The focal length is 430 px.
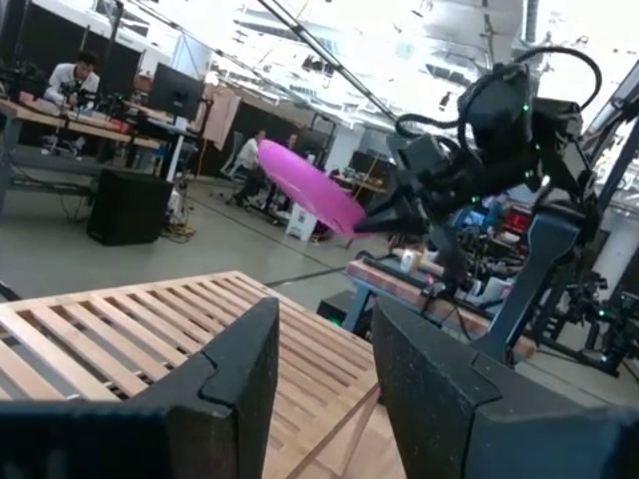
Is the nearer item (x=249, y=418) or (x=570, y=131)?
(x=249, y=418)

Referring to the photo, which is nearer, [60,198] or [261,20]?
[60,198]

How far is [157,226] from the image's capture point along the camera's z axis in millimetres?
3598

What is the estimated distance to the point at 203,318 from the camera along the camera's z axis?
1.427 ft

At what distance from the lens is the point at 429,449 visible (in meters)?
0.076

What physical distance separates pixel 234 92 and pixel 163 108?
1.934 meters

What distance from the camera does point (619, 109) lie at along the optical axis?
2298 mm

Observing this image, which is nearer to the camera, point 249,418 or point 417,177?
point 249,418

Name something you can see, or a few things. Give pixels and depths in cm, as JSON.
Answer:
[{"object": "shelf", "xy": [119, 334], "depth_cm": 34.8}]

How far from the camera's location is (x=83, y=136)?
140.79 inches

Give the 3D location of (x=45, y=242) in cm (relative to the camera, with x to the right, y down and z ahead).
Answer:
(-199.9, 2.4, 301.1)

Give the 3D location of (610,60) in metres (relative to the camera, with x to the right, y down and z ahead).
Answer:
(2.513, -1.552, 3.873)

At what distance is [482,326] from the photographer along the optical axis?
155.0 centimetres

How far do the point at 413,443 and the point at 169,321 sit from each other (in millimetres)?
367

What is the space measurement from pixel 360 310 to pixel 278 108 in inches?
157.61

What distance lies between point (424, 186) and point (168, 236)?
3849mm

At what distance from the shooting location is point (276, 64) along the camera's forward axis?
17.241 ft

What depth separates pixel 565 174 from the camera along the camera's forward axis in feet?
1.925
